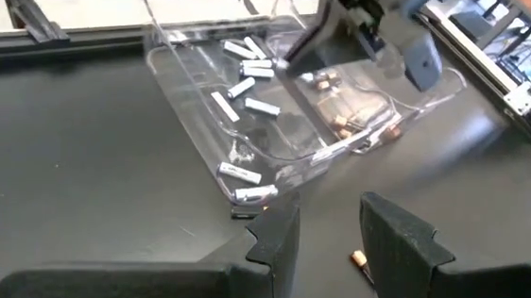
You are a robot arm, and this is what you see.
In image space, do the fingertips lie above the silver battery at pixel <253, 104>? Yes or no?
No
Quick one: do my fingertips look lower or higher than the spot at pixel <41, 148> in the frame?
Lower
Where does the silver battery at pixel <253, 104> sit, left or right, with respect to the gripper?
Left
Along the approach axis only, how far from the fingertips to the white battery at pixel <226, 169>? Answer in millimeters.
189 millimeters
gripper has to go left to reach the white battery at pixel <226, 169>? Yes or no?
Yes
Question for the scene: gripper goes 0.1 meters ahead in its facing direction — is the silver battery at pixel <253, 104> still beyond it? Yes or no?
Yes
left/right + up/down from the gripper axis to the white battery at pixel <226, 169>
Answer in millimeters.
87 millimeters left / 66 millimeters down
